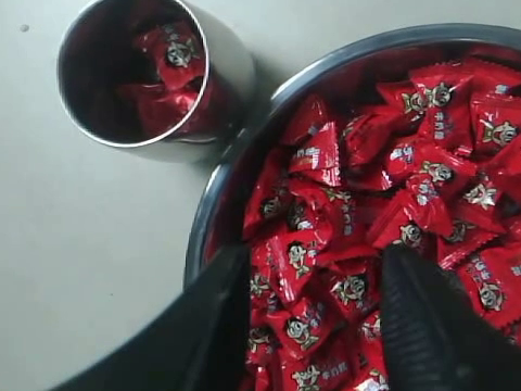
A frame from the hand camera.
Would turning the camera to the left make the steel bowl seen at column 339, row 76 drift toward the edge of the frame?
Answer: yes
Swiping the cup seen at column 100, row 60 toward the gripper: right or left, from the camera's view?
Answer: right
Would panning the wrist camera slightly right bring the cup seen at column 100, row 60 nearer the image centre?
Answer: no
